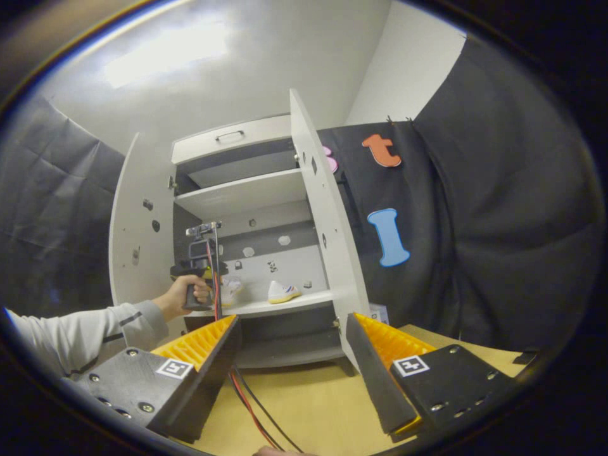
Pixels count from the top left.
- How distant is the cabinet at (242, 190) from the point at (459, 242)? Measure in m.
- 1.151 m
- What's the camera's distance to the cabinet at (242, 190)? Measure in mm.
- 718 mm
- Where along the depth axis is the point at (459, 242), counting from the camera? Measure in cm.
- 89.9 cm
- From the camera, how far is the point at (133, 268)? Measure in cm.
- 35.0 cm
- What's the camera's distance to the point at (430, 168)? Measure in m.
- 1.007 m
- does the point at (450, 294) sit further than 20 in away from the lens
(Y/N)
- Y
